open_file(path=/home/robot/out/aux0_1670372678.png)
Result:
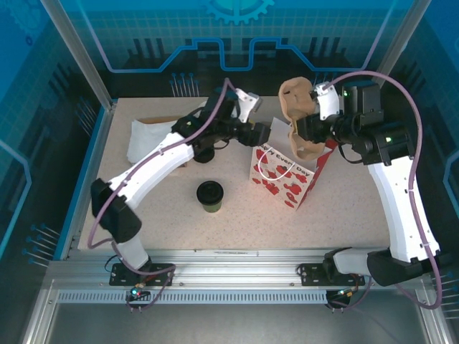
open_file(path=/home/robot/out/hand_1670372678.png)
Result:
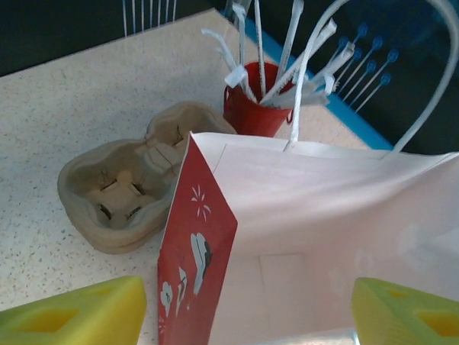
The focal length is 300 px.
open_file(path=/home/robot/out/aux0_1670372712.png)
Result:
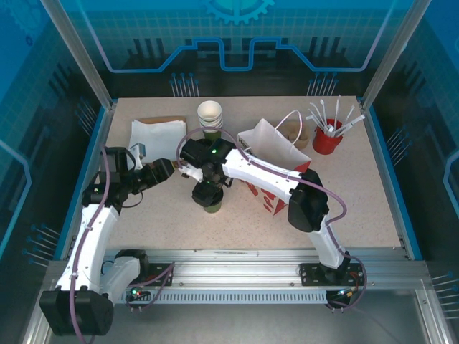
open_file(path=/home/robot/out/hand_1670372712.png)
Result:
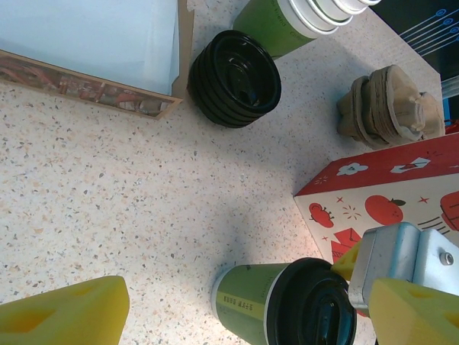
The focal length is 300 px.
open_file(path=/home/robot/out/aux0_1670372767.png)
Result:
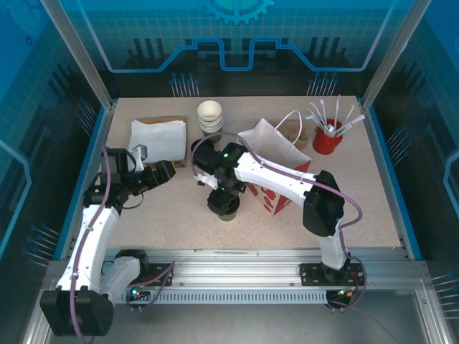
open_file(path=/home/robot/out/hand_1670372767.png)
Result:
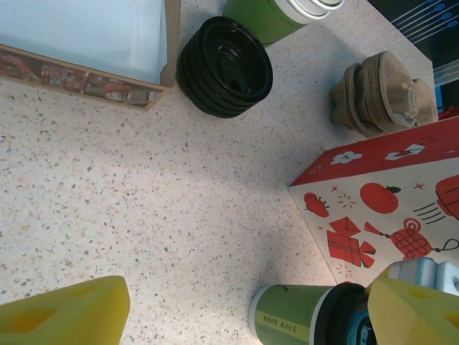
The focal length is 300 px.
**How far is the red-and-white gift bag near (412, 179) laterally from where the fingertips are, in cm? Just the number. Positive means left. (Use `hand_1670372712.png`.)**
-15.4

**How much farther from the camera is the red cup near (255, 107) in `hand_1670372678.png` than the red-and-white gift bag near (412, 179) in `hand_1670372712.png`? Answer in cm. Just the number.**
11.7

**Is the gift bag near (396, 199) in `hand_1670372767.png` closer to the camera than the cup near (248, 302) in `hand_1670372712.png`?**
No.

